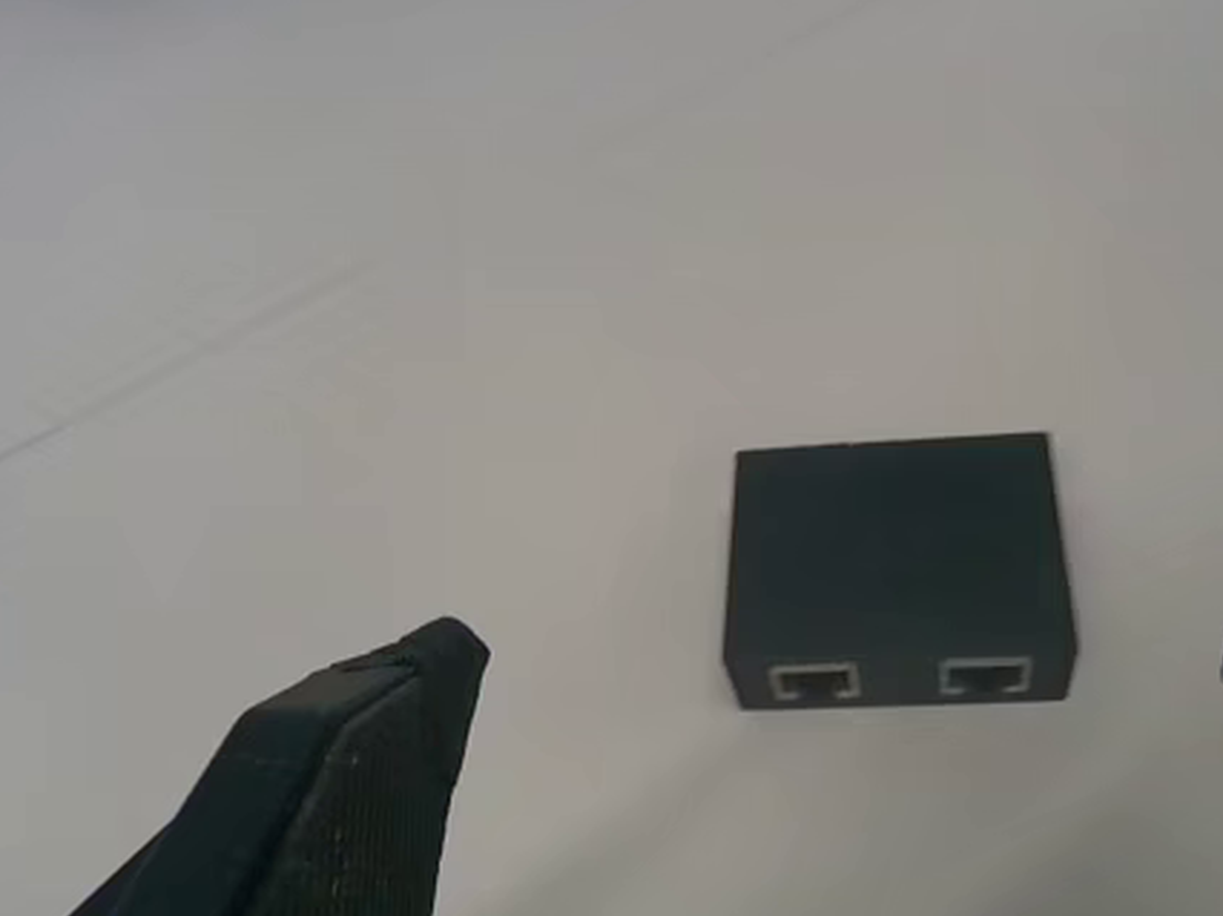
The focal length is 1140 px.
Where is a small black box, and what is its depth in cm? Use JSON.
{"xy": [905, 572], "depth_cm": 17.4}
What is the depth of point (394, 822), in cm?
8.0
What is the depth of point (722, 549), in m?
0.196
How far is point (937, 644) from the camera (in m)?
0.166
